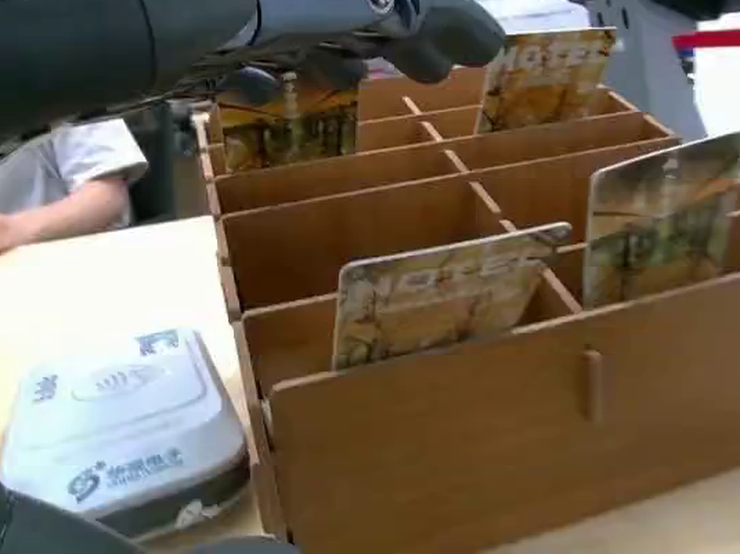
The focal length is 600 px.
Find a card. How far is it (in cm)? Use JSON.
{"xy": [435, 297], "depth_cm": 14.1}
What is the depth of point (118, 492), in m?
0.188
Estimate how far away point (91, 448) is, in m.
0.206
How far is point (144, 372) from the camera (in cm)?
25.5
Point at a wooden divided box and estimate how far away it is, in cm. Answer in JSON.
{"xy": [450, 449], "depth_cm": 16.9}
